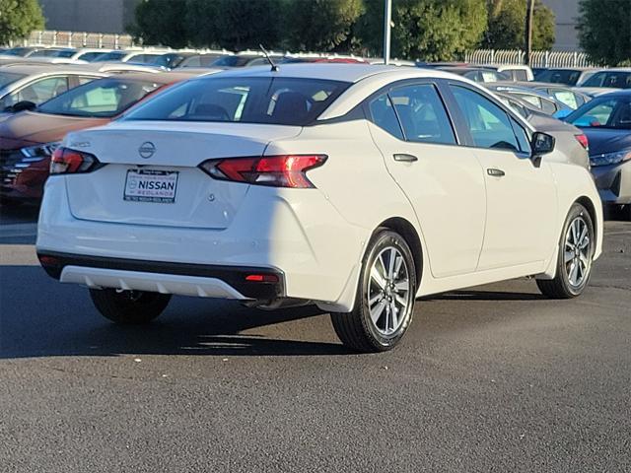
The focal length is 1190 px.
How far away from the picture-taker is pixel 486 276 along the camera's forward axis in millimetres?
7723

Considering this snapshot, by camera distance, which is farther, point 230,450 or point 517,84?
point 517,84

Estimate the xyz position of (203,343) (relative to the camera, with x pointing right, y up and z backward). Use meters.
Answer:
(-0.66, -0.63, -7.03)

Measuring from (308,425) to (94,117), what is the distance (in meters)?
9.08

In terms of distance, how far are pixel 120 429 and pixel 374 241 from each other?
1965 millimetres

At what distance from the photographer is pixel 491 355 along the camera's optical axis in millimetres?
6871

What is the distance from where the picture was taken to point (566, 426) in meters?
5.52

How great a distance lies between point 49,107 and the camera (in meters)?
14.2

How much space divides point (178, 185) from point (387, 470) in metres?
2.13

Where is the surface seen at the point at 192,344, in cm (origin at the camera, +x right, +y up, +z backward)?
(-72, -64, -700)

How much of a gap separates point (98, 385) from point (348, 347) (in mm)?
1542

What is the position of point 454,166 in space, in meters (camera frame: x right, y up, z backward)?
(0.85, 0.43, -7.33)

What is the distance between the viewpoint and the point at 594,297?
29.2ft

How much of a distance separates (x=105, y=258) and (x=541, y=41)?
58.1 meters

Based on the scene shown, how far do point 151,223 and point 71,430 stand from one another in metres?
1.40

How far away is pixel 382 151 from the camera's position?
6785 millimetres

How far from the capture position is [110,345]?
6.92 meters

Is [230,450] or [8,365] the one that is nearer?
[230,450]

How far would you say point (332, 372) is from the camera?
6355 mm

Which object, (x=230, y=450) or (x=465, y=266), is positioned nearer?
(x=230, y=450)

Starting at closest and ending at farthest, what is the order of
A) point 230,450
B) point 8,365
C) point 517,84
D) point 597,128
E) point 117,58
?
1. point 230,450
2. point 8,365
3. point 597,128
4. point 517,84
5. point 117,58

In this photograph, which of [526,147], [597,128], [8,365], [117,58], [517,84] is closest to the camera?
[8,365]

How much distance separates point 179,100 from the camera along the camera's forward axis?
721 centimetres
